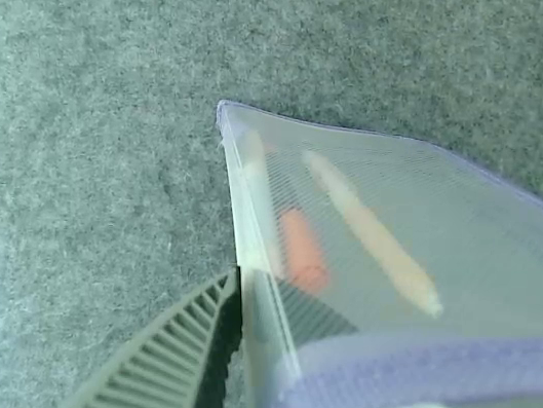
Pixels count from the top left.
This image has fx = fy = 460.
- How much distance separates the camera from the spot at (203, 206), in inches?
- 10.3 inches
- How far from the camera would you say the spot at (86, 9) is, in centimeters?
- 25.6 centimeters
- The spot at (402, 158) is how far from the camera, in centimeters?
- 25.2 centimeters
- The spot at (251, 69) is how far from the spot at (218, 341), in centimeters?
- 19.6 centimeters
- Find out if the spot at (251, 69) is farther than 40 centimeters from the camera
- no
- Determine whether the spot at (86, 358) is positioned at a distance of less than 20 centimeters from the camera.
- no
